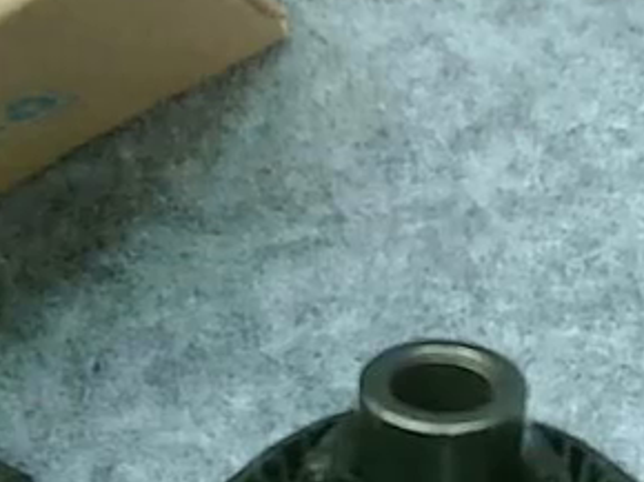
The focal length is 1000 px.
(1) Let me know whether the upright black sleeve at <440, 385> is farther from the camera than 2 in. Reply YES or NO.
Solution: YES
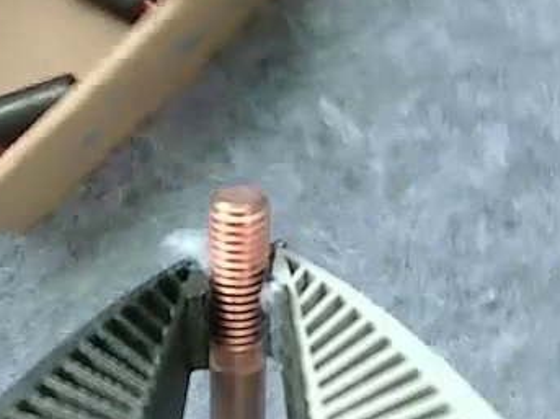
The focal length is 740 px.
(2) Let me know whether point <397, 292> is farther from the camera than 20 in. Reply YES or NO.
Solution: NO
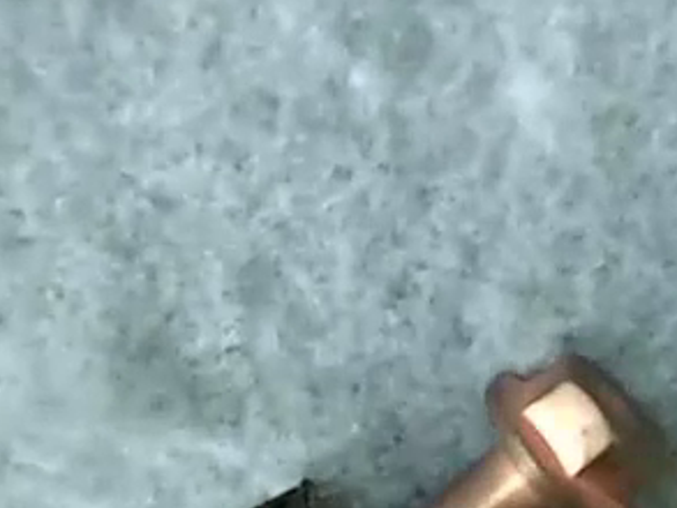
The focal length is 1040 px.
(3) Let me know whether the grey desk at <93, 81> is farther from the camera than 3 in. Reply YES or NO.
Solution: YES
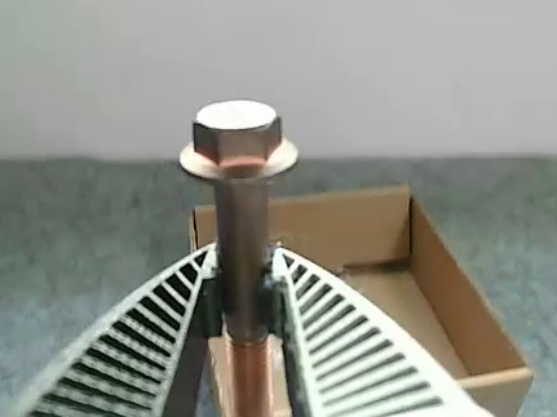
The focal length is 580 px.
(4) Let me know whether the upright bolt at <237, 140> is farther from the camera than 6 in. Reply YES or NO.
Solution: NO
